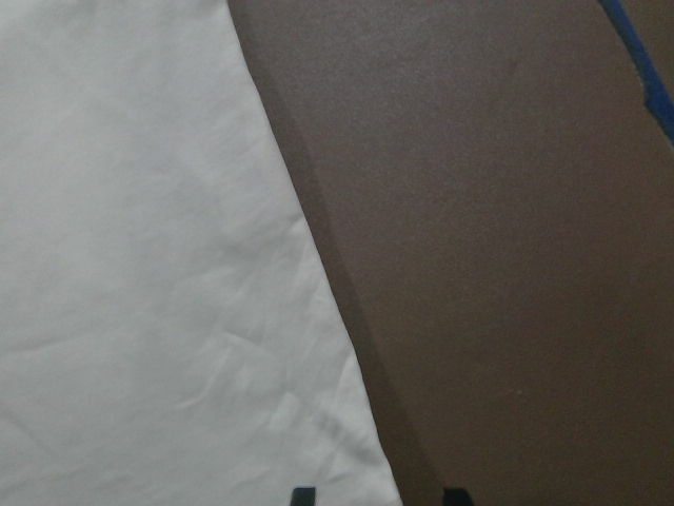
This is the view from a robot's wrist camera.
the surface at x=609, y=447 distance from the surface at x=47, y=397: 20.5 cm
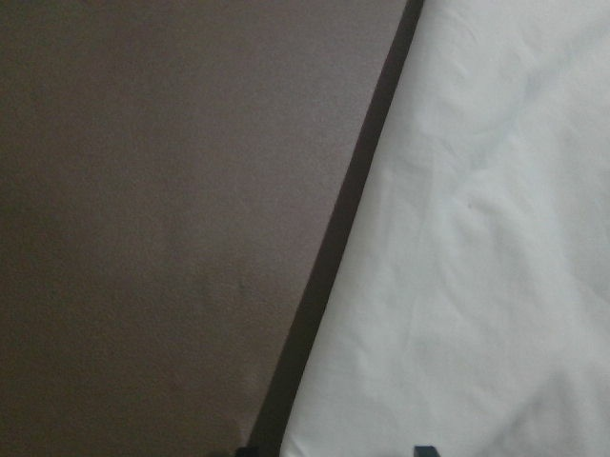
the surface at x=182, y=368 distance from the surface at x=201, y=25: 12.1 cm
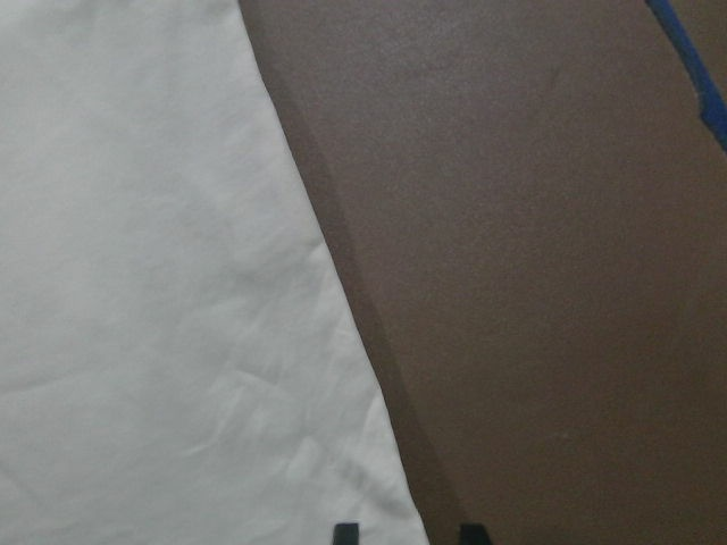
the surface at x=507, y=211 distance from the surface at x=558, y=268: 2.6 cm
